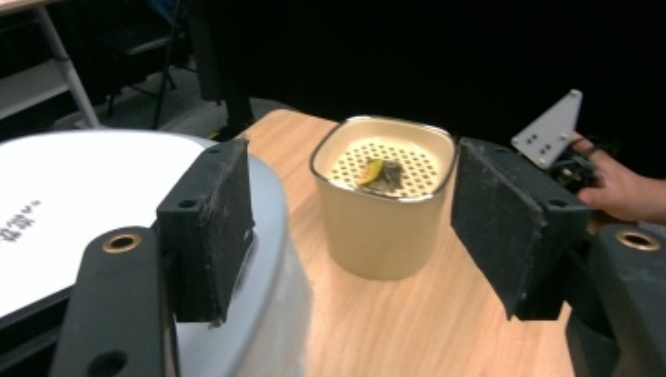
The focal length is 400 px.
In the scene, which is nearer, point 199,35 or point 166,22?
point 199,35

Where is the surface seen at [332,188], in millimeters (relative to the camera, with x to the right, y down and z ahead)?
(-1, 0, 385)

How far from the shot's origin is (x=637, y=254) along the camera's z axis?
0.222 ft

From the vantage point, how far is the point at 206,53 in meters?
1.621

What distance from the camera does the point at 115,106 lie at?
2225 millimetres

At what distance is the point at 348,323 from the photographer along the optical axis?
409 mm

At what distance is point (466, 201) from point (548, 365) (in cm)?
34.9

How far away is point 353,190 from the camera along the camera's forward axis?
37.0cm

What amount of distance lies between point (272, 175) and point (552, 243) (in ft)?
0.478

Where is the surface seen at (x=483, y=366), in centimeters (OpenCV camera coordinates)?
(13.9, 16.6, 37.1)

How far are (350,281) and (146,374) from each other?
413 millimetres

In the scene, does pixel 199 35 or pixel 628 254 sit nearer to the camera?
pixel 628 254

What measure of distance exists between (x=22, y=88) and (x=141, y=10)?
0.721 m

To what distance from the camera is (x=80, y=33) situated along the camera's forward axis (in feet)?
6.542

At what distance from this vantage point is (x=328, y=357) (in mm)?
381

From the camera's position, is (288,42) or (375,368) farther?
(288,42)

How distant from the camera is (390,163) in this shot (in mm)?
416
